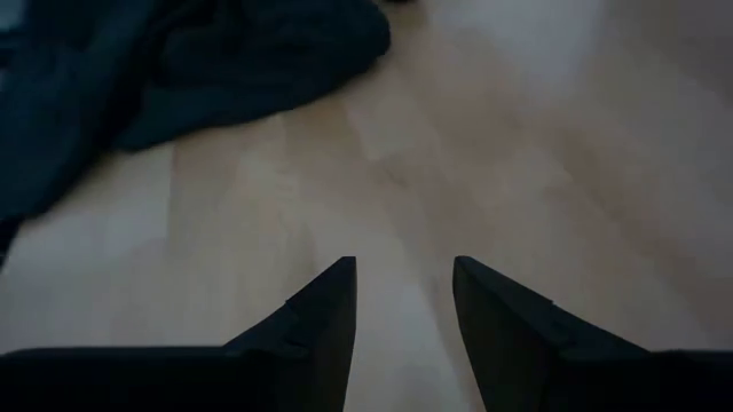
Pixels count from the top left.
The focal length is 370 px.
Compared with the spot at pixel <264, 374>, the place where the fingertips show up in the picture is higher.
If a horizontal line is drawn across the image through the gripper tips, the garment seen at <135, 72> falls above it.
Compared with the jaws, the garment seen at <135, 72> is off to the left.
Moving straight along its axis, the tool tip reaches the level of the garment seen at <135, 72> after 0.20 meters.
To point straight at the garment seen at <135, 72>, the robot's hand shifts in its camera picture up.
